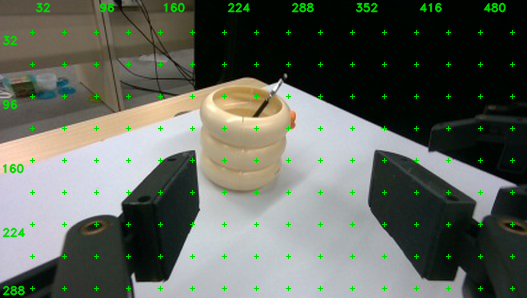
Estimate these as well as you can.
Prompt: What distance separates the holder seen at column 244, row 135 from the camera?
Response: The camera is 10.6 in from the holder seen at column 244, row 135.

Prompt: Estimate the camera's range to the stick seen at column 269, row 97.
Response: About 12.7 in from the camera.

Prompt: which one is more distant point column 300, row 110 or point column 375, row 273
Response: Point column 300, row 110, it's more distant.

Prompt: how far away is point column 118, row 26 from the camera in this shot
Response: Close to 58.3 in.

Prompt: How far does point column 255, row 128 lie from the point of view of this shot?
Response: About 10.6 in from the camera.

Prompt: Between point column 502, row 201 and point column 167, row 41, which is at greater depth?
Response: Point column 167, row 41 sits farther back.

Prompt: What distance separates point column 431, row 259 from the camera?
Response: 2.7 in.

